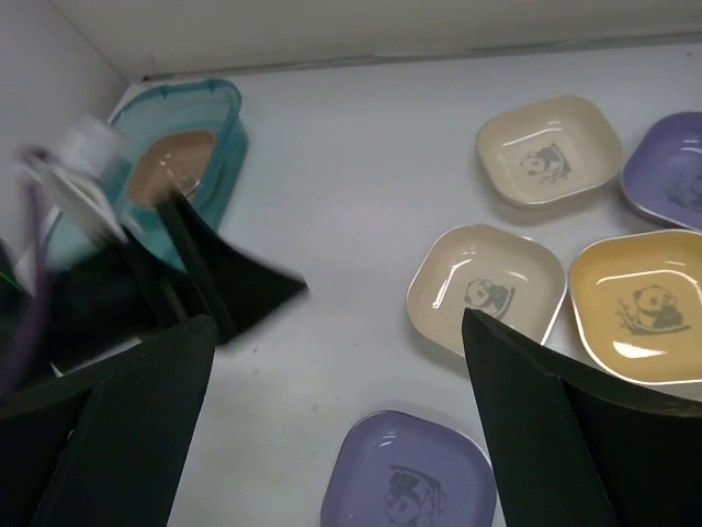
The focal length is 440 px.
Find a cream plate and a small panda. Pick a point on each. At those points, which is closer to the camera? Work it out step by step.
Cream plate: pixel (488, 269), depth ≈ 48.2 cm
Small panda: pixel (656, 310), depth ≈ 41.0 cm
Comparison: 41.0 < 48.2
Answer: small panda
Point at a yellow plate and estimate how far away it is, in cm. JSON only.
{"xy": [634, 284], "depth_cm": 42.5}
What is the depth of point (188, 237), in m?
0.263
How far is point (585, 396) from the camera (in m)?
0.074
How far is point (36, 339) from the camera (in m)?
0.236
